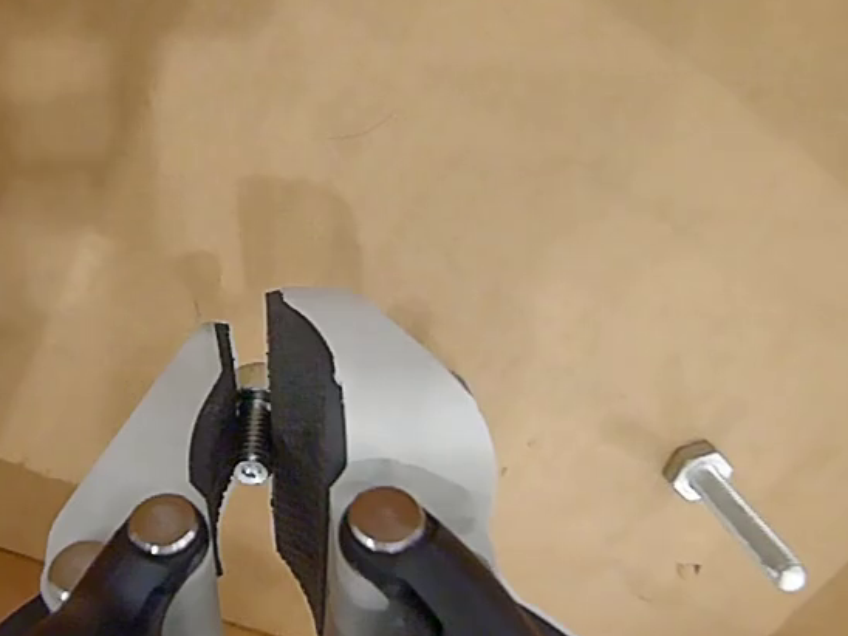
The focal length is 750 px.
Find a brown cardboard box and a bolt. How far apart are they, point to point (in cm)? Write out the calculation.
Brown cardboard box: at (782, 8), depth: about 13.6 cm
Bolt: at (700, 472), depth: about 17.9 cm
Difference across the image: about 9.7 cm
Depth difference = 17.9 - 13.6 = 4.3 cm
Straight-line distance = sqrt(difference across the image^2 + depth difference^2) = sqrt(9.7^2 + 4.3^2) = 10.6 cm
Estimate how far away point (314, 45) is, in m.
0.133
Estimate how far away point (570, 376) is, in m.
0.170
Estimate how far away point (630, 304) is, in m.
0.163
